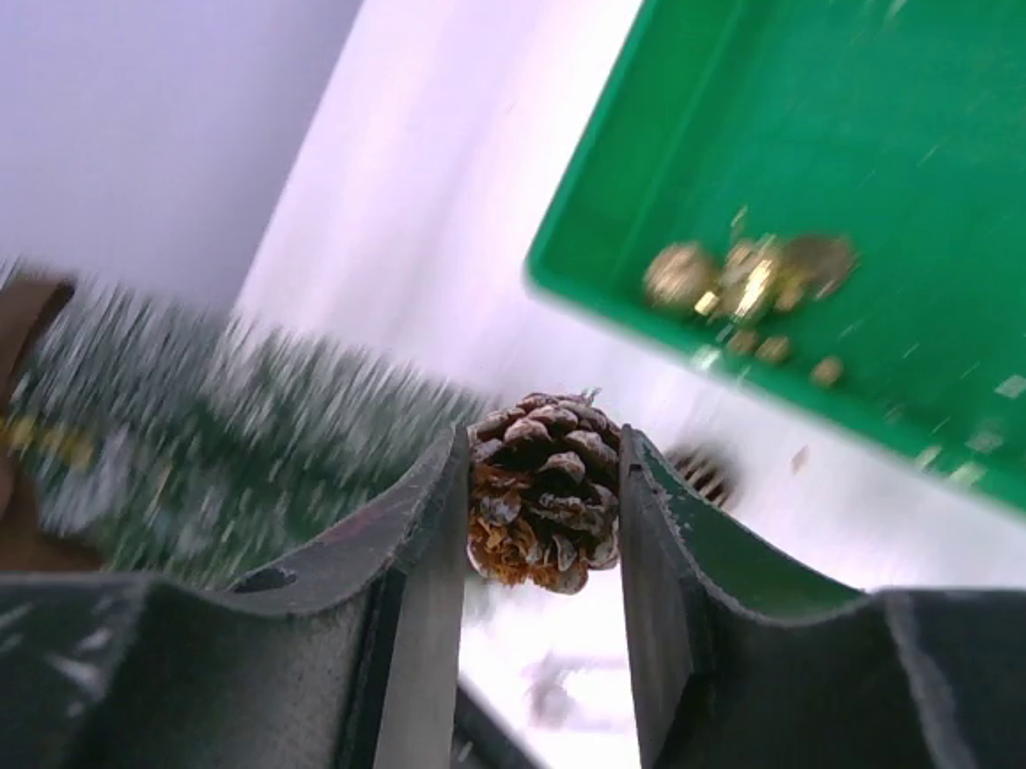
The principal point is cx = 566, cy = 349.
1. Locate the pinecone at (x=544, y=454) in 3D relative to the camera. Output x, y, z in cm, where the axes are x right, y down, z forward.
(-0.4, 2.1, 13.9)
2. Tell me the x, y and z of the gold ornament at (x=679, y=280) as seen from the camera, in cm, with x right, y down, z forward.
(5.8, -3.5, 35.8)
